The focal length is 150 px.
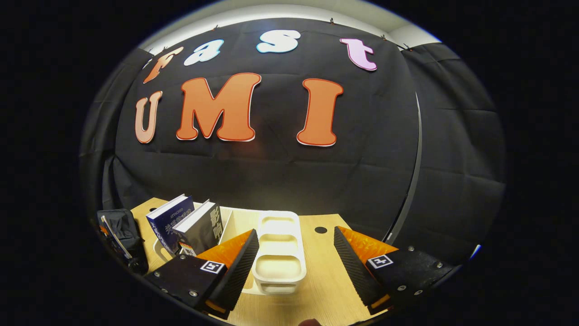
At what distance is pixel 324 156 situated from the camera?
548 mm

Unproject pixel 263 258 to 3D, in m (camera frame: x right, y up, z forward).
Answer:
(-0.048, -0.191, 0.220)

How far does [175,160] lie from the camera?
0.512m

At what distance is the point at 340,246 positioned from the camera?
11.2 cm

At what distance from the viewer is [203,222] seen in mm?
221

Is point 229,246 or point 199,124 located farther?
point 199,124

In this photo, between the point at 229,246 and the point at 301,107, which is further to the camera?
the point at 301,107

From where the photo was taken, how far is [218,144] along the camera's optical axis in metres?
0.501

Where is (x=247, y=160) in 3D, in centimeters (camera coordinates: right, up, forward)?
(-16.2, 2.9, 53.5)

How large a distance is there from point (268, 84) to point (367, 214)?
80.7 cm

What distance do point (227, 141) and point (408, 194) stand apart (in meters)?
0.949

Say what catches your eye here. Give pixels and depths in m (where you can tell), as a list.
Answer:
- dark book (201, 228): 0.208 m
- blue book (169, 221)
- worktop (321, 280)
- white bookshelf (277, 253): 0.227 m
- schoolbag (120, 235)

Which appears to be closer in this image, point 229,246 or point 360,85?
point 229,246

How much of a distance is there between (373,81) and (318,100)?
0.311 metres

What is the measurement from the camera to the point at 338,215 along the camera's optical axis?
0.655m

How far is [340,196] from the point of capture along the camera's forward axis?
24.56 inches

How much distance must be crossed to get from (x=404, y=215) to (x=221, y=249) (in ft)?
3.023

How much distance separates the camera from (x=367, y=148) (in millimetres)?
545
